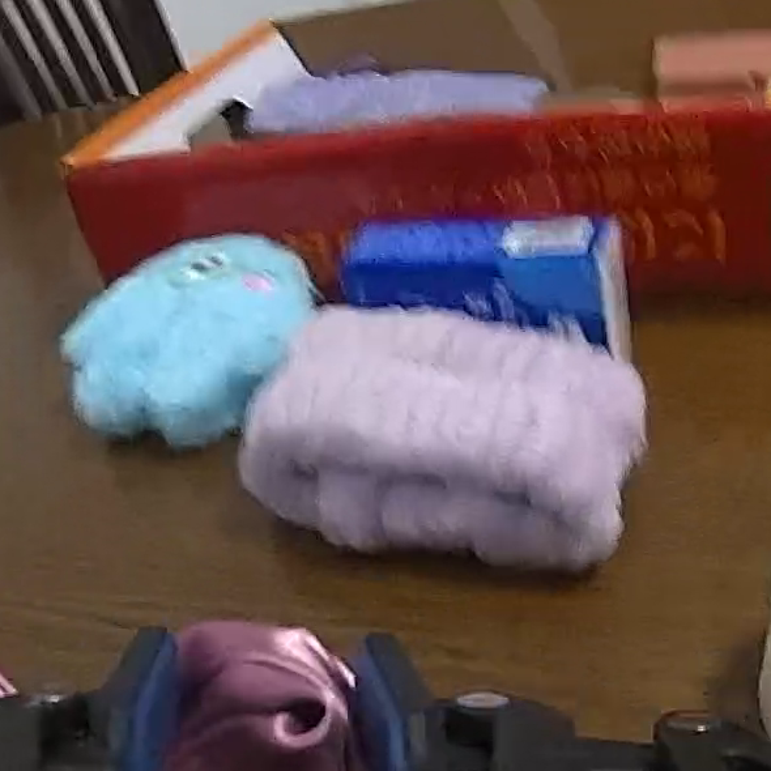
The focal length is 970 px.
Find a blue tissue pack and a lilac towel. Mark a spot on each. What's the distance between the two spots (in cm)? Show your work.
Blue tissue pack: at (550, 272), depth ≈ 24.0 cm
Lilac towel: at (442, 431), depth ≈ 22.3 cm
Difference in the image plane ≈ 5.2 cm
Depth difference = 24.0 - 22.3 = 1.7 cm
Straight-line distance = sqrt(difference in the image plane^2 + depth difference^2) = sqrt(5.2^2 + 1.7^2) = 5.5 cm
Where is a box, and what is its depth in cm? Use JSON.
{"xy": [724, 195], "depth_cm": 27.3}
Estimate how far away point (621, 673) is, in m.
0.193
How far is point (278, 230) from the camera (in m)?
0.345
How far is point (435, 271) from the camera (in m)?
0.256
